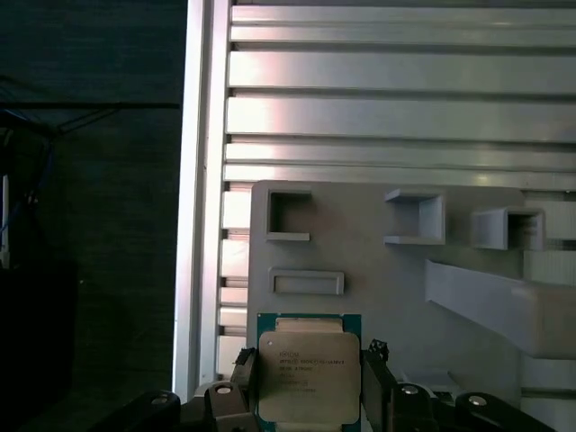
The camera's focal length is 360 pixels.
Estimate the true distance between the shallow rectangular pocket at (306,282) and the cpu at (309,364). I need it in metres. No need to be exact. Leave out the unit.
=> 0.13
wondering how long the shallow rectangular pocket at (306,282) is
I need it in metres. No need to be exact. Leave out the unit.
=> 0.06
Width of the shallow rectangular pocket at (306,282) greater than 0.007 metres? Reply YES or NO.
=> YES
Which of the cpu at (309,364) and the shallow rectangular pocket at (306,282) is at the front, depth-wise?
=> cpu
